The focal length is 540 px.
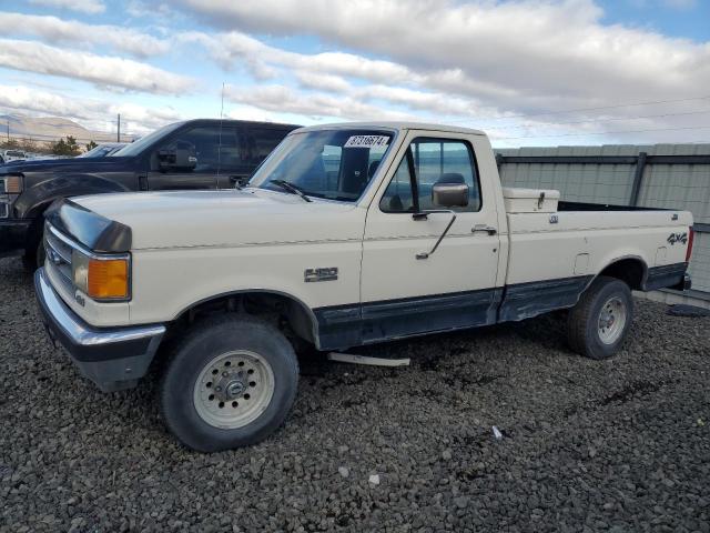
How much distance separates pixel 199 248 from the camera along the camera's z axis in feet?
9.61

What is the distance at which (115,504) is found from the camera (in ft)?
8.93

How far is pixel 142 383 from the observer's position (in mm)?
4055

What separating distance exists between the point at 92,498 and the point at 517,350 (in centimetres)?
389

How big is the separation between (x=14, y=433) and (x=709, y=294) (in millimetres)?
8696

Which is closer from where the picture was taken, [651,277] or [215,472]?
[215,472]

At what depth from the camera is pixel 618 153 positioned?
920 cm

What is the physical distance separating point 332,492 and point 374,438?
24.6 inches

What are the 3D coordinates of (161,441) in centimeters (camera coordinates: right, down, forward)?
(-119, 107, 330)

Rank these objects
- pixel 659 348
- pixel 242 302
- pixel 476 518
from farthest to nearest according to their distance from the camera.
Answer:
1. pixel 659 348
2. pixel 242 302
3. pixel 476 518

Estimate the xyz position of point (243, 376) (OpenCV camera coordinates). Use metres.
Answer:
(-0.67, 0.66, 3.23)

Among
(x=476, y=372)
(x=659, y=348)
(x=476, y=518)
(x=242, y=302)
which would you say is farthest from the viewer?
(x=659, y=348)

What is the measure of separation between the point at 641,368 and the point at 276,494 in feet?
12.4

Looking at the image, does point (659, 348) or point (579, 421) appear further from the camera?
point (659, 348)

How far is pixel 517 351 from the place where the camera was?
207 inches

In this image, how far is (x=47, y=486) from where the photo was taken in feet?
9.23

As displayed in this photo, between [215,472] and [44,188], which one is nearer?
[215,472]

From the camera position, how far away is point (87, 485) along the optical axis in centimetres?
285

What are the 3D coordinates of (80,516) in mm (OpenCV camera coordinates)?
(-1336, 1217, 2619)

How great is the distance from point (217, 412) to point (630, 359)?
4.05 m

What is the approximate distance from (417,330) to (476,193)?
1.15 metres

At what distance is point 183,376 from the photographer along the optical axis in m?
3.01

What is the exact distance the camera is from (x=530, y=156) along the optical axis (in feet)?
34.9
